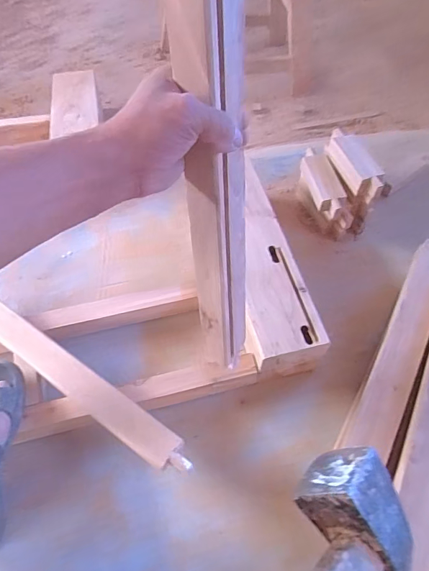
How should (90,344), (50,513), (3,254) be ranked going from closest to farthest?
(3,254), (50,513), (90,344)

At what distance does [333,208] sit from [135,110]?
2.075 feet

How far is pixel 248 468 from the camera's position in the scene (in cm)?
67.9

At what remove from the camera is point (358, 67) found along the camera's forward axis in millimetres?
1464

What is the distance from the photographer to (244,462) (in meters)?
0.69

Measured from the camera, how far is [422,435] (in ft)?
1.87

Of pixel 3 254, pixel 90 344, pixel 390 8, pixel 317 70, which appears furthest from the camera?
pixel 390 8

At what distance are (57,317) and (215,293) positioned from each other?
15.26 inches

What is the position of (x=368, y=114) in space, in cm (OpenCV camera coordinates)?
(48.1, -53.5, 133.0)

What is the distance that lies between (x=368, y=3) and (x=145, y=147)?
1874 millimetres

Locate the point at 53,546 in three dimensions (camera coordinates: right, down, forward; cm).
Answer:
(-23.7, 38.5, 62.6)

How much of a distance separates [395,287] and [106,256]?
0.61 metres

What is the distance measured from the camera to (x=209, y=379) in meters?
0.70

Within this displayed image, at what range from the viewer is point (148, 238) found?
37.03 inches

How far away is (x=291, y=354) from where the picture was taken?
0.68 meters

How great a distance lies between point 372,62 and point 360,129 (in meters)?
0.35

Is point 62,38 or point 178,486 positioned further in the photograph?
point 62,38

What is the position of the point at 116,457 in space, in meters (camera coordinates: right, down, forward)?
(-0.157, 0.276, 0.685)

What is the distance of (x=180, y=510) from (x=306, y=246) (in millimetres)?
582

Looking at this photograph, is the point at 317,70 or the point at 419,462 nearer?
the point at 419,462

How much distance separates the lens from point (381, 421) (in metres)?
0.62

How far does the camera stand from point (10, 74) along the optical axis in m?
1.43

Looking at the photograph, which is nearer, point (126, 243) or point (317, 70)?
point (126, 243)
